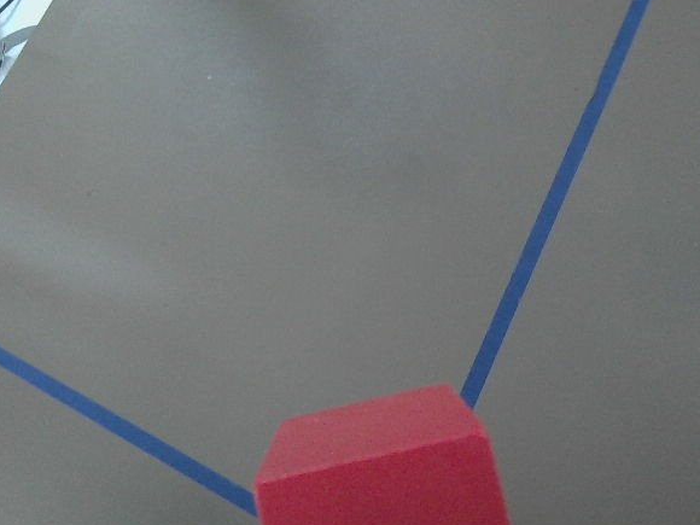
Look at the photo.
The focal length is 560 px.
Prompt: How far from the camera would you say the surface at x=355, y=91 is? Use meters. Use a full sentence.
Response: The camera sees the surface at x=355, y=91 at a depth of 0.374 meters.

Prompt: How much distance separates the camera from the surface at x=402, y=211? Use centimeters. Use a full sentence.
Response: The surface at x=402, y=211 appears at a camera distance of 34.7 centimeters.

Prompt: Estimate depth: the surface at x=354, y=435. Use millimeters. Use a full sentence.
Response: The z-distance from the camera to the surface at x=354, y=435 is 130 millimeters.

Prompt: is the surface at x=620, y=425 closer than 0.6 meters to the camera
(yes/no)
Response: Yes.

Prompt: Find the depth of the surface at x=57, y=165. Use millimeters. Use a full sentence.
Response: In this image, the depth of the surface at x=57, y=165 is roughly 398 millimeters.

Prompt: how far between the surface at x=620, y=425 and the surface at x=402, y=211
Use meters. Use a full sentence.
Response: The straight-line distance between the surface at x=620, y=425 and the surface at x=402, y=211 is 0.172 meters.

